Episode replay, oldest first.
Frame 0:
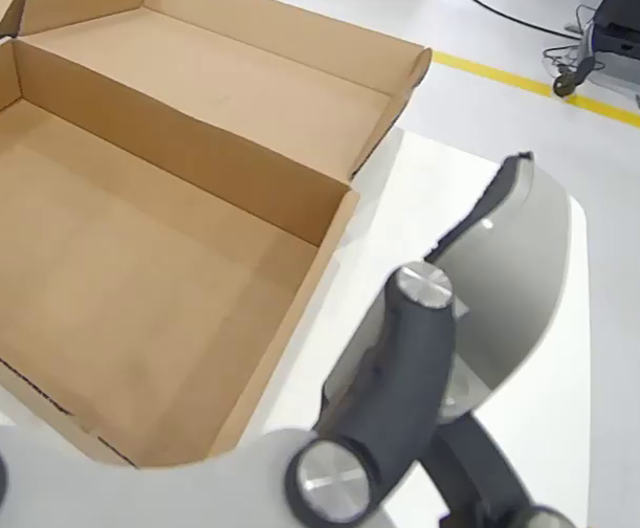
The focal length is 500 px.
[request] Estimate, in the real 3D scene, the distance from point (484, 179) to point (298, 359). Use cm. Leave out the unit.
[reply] 25.6
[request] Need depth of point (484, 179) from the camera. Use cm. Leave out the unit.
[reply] 49.6
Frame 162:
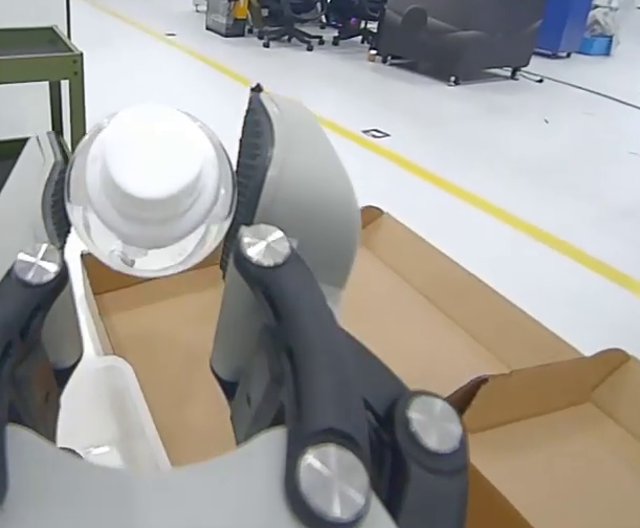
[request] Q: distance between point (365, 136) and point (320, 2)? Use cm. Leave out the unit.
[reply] 226.1
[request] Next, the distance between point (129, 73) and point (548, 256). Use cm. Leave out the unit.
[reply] 250.8
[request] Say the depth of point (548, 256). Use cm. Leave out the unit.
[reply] 196.2
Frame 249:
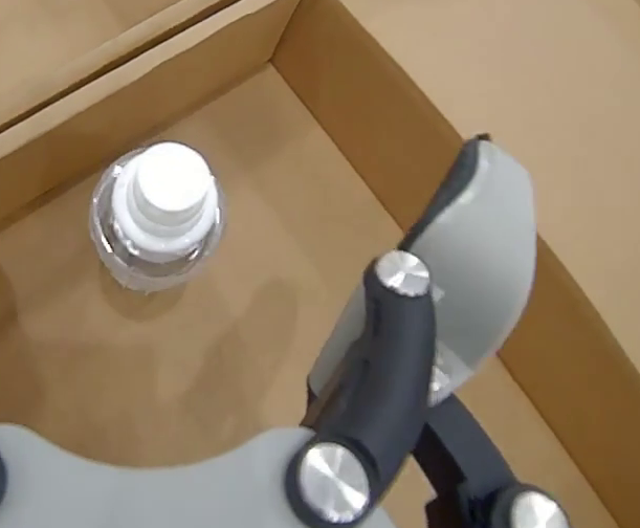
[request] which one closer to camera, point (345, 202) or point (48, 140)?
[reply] point (48, 140)
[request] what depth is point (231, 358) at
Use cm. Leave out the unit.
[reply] 23.3
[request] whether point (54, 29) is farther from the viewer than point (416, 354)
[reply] yes
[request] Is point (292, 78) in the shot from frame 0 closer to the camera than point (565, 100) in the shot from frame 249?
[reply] no
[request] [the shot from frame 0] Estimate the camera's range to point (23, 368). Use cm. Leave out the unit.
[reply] 28.9
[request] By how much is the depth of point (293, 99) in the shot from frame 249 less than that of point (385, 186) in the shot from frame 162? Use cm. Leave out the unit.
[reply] 194.5
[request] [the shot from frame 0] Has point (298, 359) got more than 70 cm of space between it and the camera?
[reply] no
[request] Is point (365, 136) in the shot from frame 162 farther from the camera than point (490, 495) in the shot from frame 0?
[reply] yes
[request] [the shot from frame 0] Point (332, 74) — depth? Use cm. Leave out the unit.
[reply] 52.0
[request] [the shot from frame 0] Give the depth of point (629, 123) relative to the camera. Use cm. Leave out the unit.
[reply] 182.4
